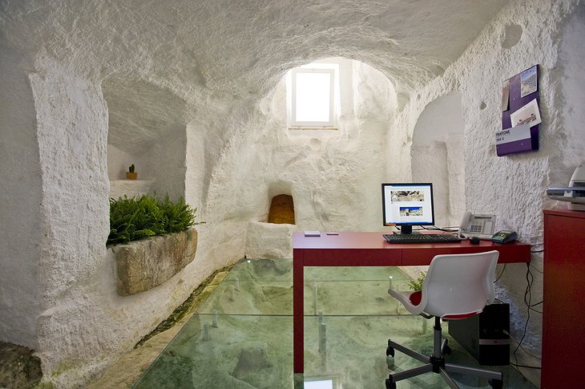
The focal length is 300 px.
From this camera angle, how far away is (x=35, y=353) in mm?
2061

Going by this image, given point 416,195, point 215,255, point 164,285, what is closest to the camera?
point 416,195

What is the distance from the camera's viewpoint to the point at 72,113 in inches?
91.2

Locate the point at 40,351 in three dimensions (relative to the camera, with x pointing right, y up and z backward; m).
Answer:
(-1.77, -1.10, -2.08)

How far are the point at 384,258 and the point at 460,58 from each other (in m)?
2.42

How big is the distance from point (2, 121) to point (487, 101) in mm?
3835

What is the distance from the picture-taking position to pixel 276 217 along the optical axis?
6.97m

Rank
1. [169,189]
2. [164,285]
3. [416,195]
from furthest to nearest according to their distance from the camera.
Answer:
1. [169,189]
2. [164,285]
3. [416,195]

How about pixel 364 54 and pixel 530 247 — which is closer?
pixel 530 247

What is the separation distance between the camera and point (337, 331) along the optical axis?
286 cm

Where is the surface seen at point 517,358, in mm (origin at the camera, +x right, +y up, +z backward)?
(1722, -1259, -2271)

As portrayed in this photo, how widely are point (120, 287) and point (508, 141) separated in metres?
3.55

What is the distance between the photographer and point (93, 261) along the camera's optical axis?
2.45 m

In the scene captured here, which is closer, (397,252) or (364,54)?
(397,252)

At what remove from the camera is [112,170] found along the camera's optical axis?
4164mm

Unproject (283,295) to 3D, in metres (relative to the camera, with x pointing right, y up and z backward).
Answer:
(-0.13, -1.41, -4.15)

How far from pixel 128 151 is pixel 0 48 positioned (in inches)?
94.0

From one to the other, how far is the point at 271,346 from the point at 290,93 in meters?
5.21

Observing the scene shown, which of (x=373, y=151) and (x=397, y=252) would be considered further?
(x=373, y=151)

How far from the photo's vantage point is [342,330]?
288 cm

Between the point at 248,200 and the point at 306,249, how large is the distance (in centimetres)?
402

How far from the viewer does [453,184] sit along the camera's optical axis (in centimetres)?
466

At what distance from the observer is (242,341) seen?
9.03 feet
